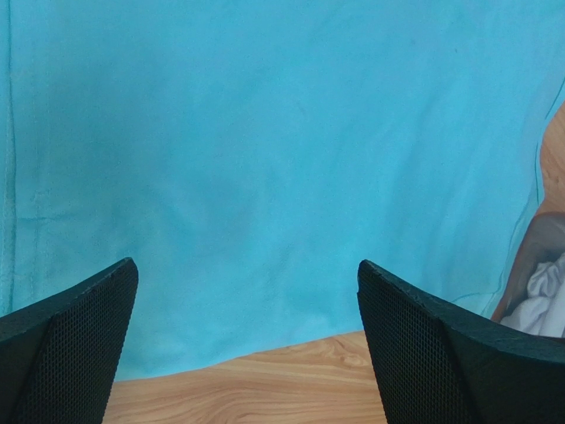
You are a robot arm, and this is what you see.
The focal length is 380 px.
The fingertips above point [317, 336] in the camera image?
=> yes
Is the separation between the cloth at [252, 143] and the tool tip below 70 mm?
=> no
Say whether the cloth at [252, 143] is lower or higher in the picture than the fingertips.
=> higher
